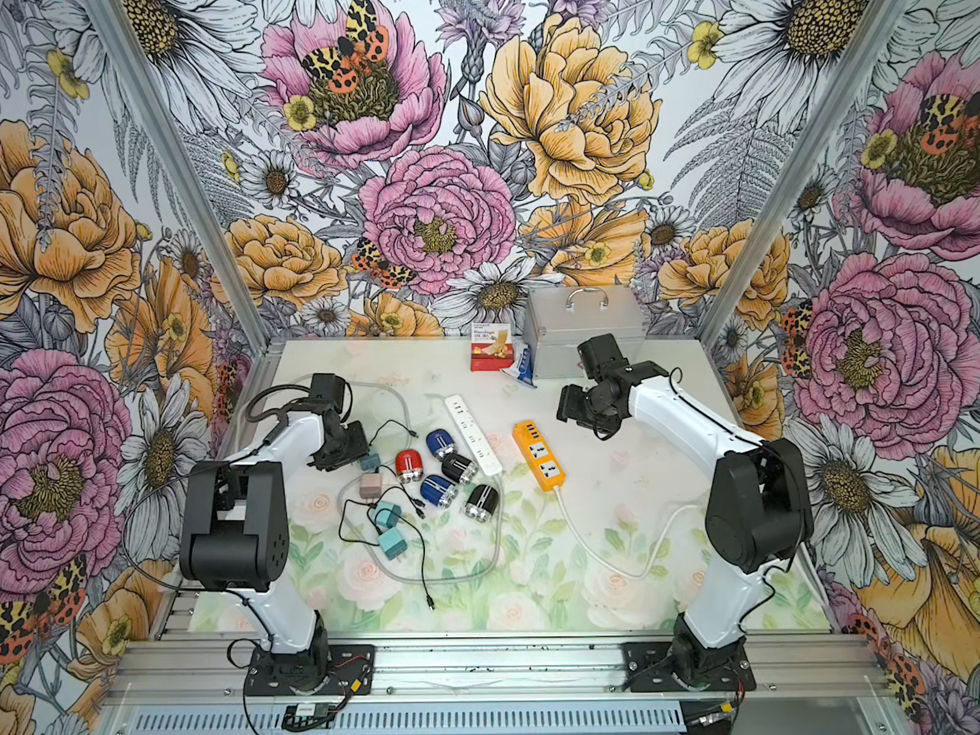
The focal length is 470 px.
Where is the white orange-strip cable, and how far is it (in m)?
(560, 505), 0.935 m
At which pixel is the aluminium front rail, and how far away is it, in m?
(507, 668), 0.781 m
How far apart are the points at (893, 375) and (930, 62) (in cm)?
45.2
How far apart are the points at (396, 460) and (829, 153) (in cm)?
101.3
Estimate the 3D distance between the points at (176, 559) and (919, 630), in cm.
125.9
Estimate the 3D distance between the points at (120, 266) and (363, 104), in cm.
49.6
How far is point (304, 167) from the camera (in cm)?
92.2
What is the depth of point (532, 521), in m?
0.923
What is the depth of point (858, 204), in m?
0.794
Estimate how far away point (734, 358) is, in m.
1.165
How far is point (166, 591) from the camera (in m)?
0.857
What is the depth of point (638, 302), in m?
1.190
